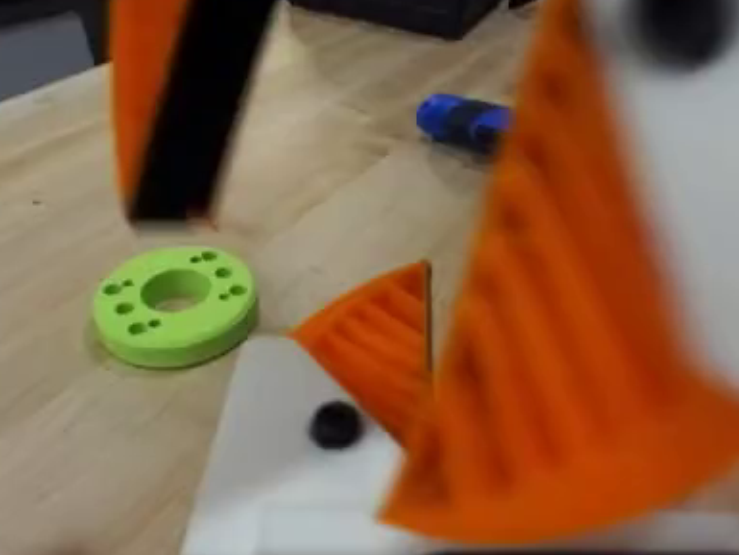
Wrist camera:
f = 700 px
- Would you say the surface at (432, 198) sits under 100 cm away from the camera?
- yes
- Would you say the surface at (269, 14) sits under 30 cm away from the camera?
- yes
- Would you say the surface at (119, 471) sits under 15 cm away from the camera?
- no
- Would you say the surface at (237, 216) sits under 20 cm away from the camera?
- no
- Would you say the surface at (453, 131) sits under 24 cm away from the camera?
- no
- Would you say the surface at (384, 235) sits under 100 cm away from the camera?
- yes
